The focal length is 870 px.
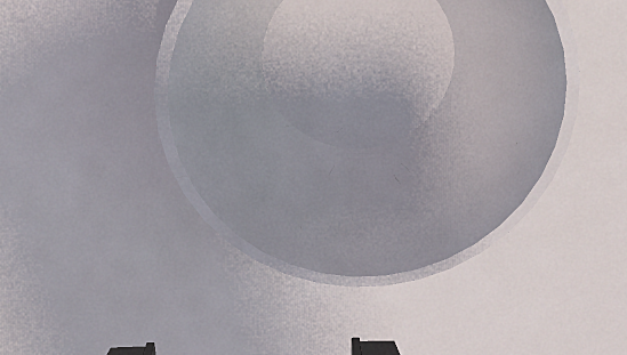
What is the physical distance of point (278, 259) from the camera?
216 mm

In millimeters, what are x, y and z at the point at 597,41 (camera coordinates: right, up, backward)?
(76, 37, -233)

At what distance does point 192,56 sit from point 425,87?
0.212 ft

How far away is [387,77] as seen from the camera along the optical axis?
0.233 meters

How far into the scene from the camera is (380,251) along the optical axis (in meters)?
0.226

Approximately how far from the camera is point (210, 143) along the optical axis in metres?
0.220

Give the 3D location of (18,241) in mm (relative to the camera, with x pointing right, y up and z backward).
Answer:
(-87, -19, -257)

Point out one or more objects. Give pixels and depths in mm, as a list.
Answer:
- bowl (367, 86): 234 mm

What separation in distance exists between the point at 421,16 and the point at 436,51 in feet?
0.035

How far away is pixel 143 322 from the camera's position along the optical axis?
0.885ft

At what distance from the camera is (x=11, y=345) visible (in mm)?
273

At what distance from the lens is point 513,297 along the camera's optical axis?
267mm

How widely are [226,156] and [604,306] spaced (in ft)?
0.424

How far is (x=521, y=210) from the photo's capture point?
0.211 metres
